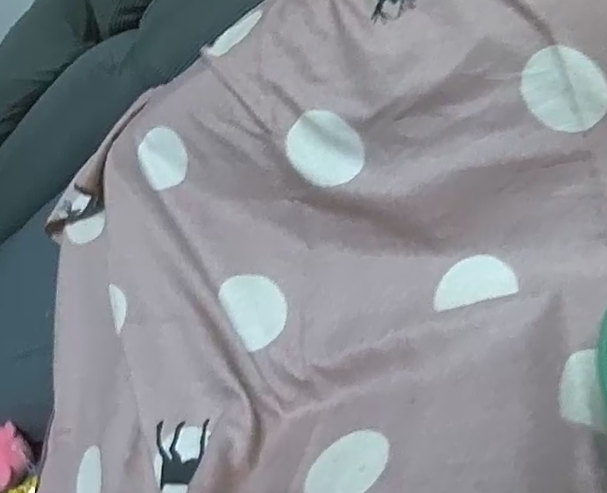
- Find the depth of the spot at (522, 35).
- 0.376 m
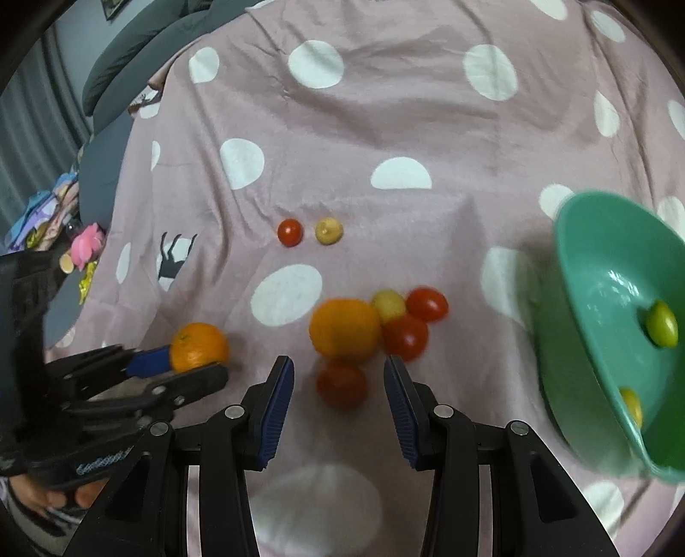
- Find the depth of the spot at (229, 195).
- 0.284 m
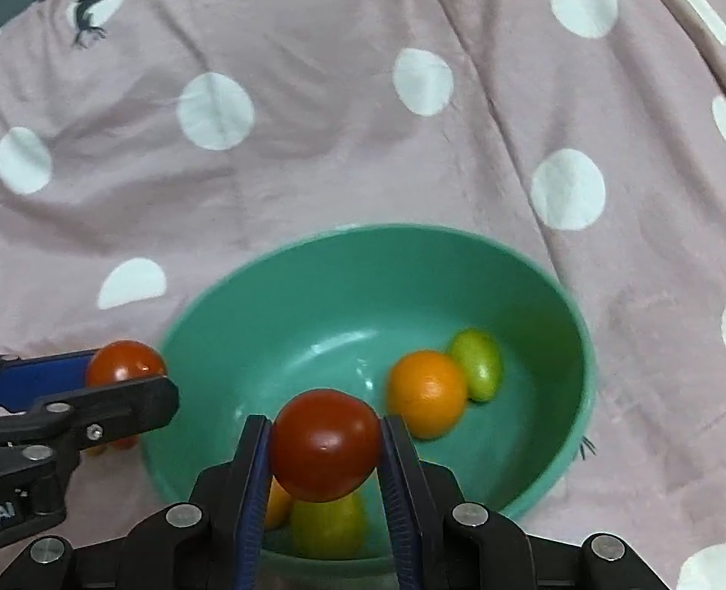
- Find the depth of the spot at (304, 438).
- 0.106 m
